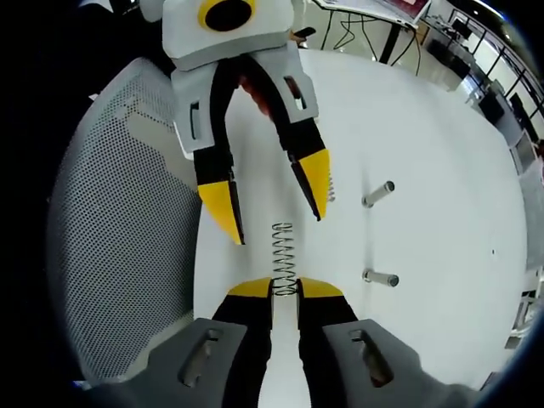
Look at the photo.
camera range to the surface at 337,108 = 25.6 cm
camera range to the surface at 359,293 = 17.6 cm
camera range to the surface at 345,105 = 25.8 cm
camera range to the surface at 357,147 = 23.2 cm
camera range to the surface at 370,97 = 26.7 cm
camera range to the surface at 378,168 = 22.2 cm
